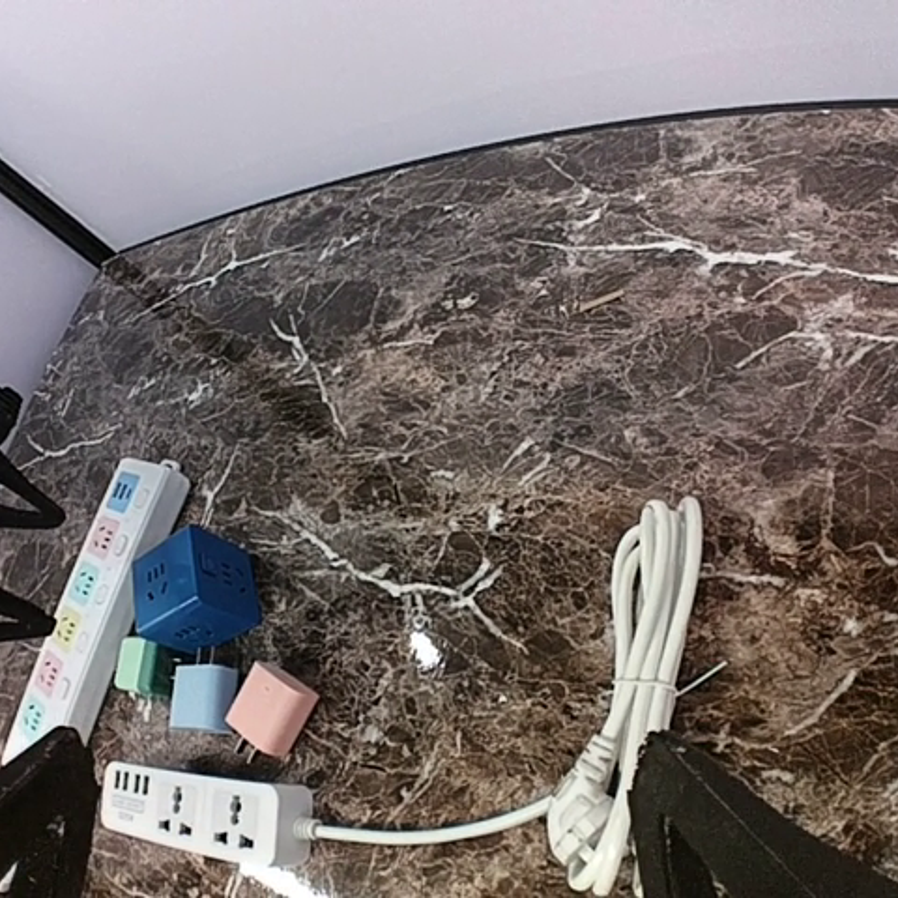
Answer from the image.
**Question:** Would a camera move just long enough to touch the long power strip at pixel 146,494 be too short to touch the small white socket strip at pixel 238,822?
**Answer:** no

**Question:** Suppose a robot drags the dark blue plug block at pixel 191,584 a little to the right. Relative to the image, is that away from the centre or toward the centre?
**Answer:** toward the centre

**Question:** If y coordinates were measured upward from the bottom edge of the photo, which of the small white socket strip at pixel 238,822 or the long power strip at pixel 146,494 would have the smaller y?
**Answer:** the small white socket strip

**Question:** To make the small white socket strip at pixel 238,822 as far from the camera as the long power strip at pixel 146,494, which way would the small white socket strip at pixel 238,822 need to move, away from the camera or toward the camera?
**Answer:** away from the camera

